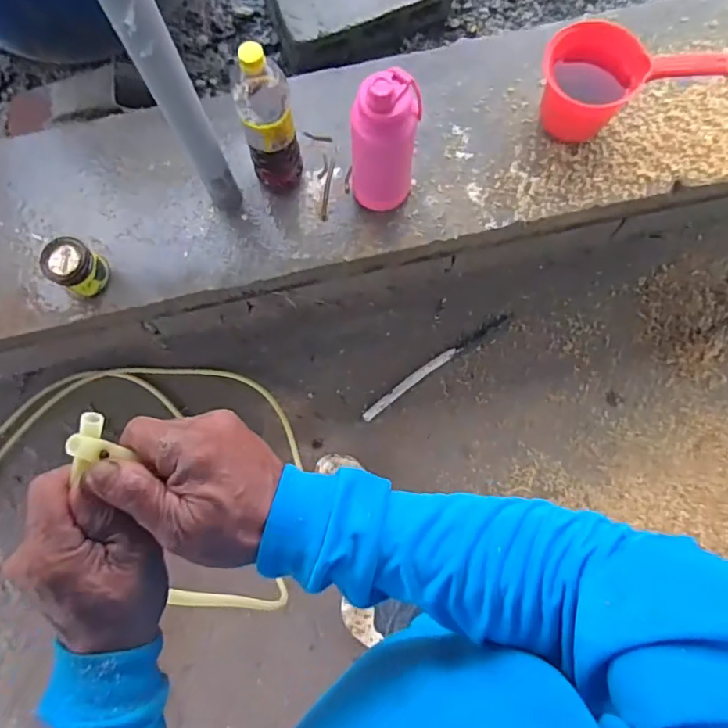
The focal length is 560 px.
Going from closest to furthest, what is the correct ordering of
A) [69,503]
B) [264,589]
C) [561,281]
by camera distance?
[69,503]
[264,589]
[561,281]

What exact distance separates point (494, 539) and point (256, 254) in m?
0.713

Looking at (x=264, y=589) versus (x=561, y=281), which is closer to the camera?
(x=264, y=589)

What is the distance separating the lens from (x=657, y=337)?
138.0 cm

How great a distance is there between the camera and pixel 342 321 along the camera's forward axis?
1.371 meters

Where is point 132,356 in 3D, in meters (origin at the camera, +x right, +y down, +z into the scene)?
(-0.576, -0.017, 1.404)

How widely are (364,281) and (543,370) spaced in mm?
488

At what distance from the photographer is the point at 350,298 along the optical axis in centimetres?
136.8

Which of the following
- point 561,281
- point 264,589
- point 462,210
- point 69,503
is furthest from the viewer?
point 561,281

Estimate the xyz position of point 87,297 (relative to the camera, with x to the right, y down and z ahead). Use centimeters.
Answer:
(-44.0, -10.6, 89.7)

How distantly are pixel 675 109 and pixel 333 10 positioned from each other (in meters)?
0.714

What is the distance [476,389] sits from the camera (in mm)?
1362

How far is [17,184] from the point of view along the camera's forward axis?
0.935 meters

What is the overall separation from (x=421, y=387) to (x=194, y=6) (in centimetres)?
102.7

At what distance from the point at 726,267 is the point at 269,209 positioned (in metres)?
1.166

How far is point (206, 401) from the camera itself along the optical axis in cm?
139.8

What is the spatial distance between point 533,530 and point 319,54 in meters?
1.206

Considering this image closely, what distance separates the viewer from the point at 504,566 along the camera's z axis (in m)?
0.306

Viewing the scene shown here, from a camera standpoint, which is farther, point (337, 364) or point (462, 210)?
point (337, 364)

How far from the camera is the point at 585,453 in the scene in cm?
133.1

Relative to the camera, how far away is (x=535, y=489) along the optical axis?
4.316ft

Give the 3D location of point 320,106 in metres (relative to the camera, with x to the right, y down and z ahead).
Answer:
(-0.078, -0.457, 1.005)

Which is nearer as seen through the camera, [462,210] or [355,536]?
[355,536]
